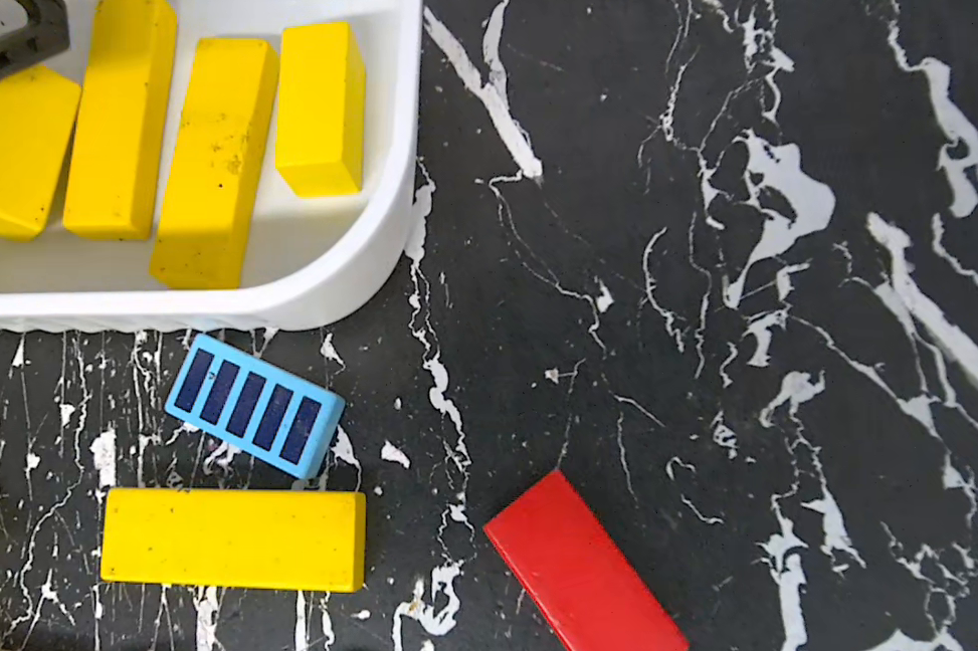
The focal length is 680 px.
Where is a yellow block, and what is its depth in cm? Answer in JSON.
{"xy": [234, 68], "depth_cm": 25.5}
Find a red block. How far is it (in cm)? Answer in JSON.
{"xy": [616, 629], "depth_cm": 19.8}
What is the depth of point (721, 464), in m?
0.21
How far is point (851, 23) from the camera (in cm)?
23.1
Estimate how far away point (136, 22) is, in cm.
26.6
